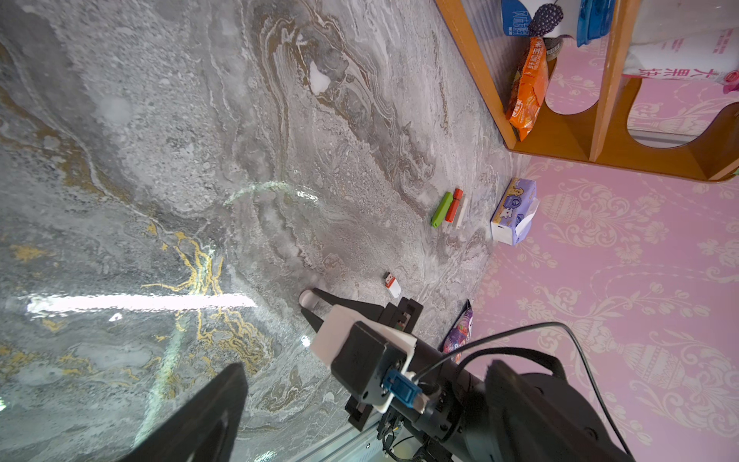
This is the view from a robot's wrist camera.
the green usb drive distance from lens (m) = 0.416
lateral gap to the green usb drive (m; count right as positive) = +0.127
